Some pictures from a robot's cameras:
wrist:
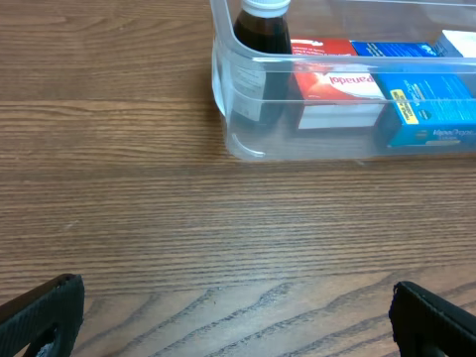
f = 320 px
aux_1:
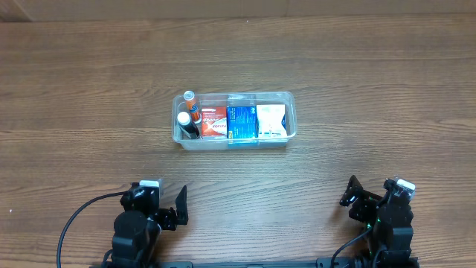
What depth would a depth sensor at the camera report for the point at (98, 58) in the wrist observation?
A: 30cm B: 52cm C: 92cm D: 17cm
A

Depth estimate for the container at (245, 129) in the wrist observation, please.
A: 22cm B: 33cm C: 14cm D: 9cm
A

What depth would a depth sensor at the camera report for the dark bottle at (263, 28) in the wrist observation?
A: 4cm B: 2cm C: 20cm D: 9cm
C

